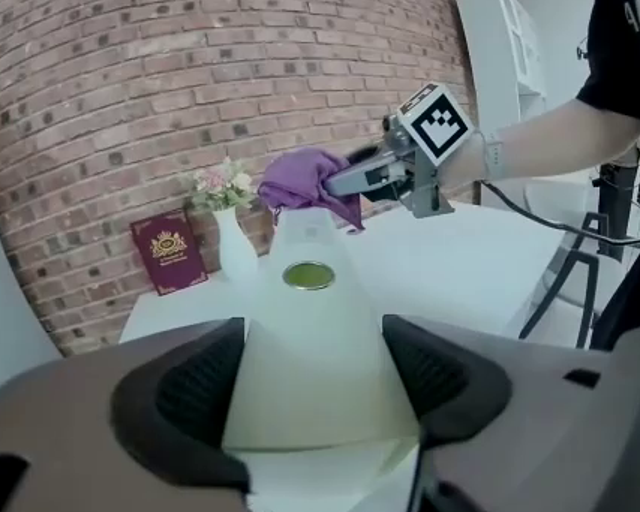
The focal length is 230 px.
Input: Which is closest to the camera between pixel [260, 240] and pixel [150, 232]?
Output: Pixel [150, 232]
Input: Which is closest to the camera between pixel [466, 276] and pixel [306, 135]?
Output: Pixel [466, 276]
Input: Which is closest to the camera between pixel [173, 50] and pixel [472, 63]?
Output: Pixel [173, 50]
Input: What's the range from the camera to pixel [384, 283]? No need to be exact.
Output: 0.52 metres
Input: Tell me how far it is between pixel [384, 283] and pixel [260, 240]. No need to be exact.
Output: 0.42 metres
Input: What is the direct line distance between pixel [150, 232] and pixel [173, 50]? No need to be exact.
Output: 0.52 metres
